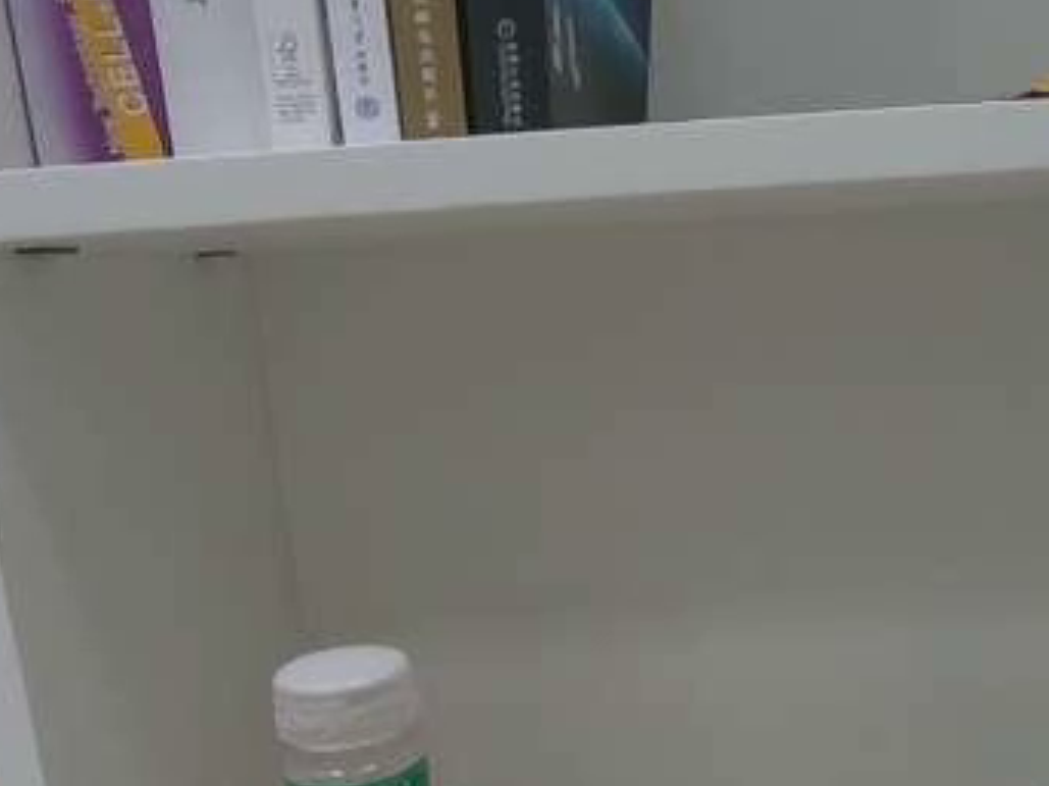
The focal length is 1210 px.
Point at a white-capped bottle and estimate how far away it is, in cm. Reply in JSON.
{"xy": [353, 756], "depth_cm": 33.4}
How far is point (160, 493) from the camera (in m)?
0.437
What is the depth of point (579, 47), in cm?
41.3
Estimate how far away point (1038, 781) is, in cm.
60.9
